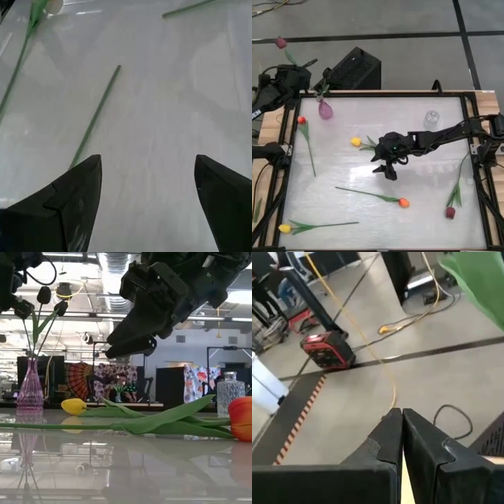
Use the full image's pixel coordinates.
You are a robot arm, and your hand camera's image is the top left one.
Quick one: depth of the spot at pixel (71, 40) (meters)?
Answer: Maybe 0.34 m.
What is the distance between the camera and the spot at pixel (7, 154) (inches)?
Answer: Close to 10 in.
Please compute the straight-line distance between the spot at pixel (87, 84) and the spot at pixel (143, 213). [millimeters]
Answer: Estimated: 170 mm.
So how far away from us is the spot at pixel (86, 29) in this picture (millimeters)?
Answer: That's 351 mm.
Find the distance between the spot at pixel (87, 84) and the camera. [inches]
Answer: Around 11 in.
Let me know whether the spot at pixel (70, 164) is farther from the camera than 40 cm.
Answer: No
